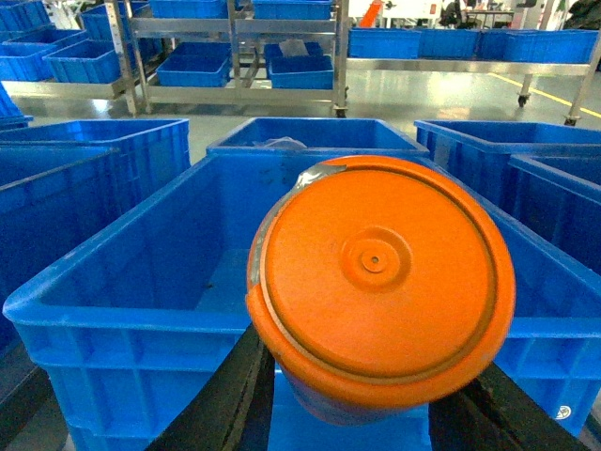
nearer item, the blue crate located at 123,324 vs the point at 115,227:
the blue crate located at 123,324
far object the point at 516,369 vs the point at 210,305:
the point at 210,305
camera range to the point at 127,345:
7 in
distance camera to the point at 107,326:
7 in
